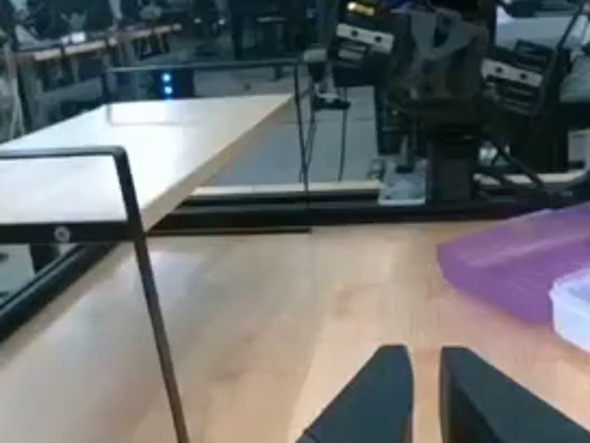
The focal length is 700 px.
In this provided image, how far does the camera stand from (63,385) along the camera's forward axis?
0.49 meters

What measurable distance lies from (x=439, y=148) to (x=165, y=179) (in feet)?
1.31

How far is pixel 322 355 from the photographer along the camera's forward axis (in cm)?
49.0

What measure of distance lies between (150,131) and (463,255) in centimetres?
27.6

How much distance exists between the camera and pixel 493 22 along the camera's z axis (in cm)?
57.6

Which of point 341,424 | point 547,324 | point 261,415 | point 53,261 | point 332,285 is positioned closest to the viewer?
point 341,424

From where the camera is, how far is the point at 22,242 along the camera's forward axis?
0.35 m

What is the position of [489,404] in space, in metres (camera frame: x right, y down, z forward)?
(0.023, 0.022, 0.080)

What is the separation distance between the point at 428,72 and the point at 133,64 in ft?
13.30

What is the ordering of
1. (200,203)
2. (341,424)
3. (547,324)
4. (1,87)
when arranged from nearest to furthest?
1. (341,424)
2. (547,324)
3. (200,203)
4. (1,87)

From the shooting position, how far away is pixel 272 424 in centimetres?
41.5

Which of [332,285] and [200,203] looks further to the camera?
[200,203]

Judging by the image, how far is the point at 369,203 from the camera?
2.504 ft

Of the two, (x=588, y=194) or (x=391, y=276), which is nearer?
(x=391, y=276)

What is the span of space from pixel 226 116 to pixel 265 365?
236 mm

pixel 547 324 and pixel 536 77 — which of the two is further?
pixel 536 77

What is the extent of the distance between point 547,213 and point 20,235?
0.47 metres

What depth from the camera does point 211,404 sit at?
44.2 centimetres

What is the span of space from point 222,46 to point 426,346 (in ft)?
13.13

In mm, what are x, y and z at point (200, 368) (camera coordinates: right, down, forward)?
(-64, 102, 492)

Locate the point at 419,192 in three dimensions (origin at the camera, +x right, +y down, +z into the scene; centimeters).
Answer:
(13.9, -3.2, 77.1)

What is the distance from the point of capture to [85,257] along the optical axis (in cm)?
71.2

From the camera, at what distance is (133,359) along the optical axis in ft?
1.69
